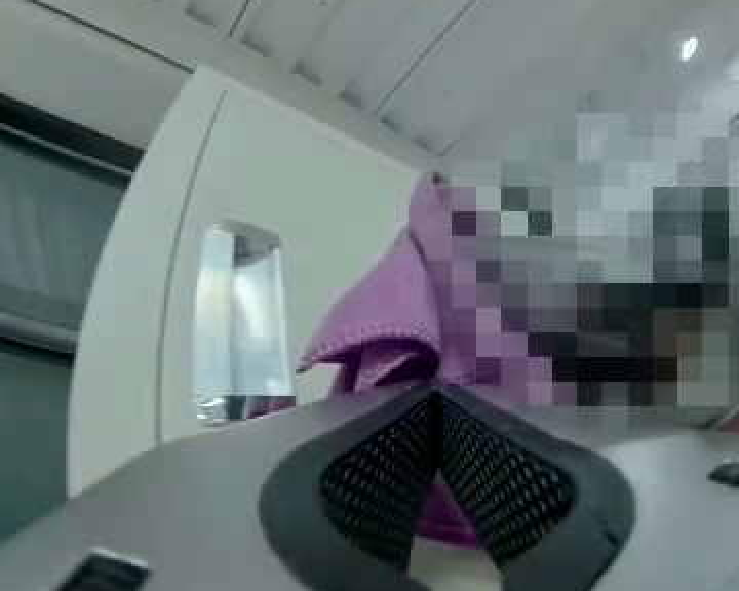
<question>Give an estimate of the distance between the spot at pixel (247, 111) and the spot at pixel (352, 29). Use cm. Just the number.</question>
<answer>114.0</answer>
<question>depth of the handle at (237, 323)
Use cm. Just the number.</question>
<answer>14.4</answer>
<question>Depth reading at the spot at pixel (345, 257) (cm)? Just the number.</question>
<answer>21.2</answer>
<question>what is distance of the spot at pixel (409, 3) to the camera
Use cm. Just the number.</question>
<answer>87.3</answer>
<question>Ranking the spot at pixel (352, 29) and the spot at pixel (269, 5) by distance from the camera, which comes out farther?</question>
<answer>spot at pixel (352, 29)</answer>
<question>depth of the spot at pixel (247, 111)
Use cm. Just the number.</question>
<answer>23.0</answer>
